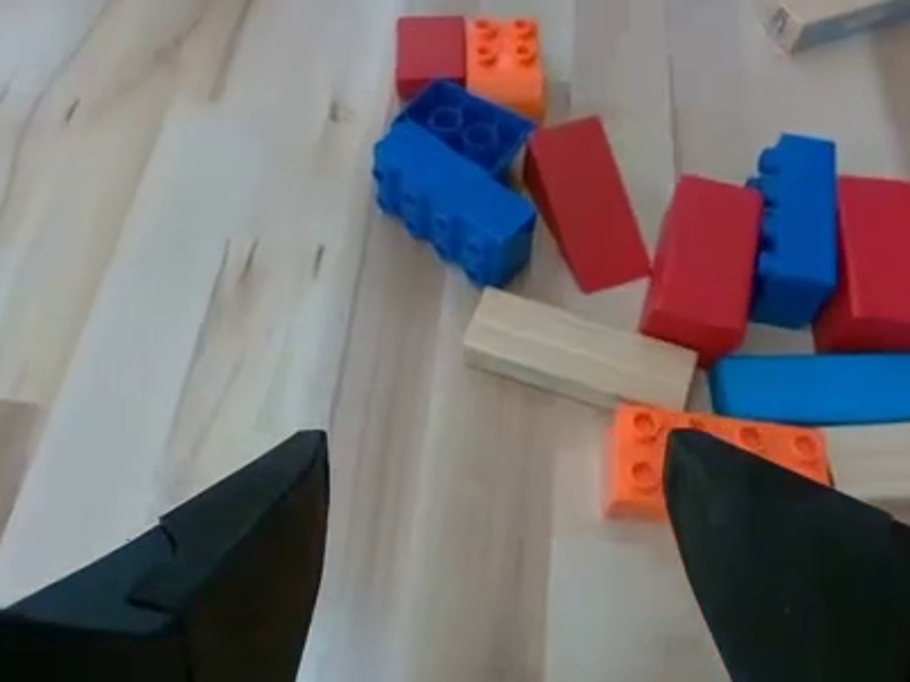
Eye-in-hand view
Input: From the TCP, which is closer: the orange brick at pixel <503, 44> or the long blue block at pixel <801, 389>?
Output: long blue block
Input: Of the small red cube-like brick at pixel <697, 305> and the red block at pixel <883, 317>, which do my fingertips lie closer to?
Output: small red cube-like brick
